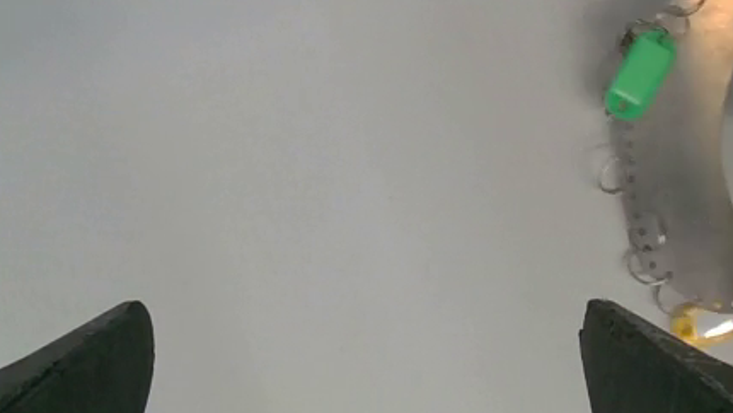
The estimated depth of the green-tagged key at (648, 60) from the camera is 38.9 centimetres.
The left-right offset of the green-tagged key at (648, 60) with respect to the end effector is 14.9 centimetres right.
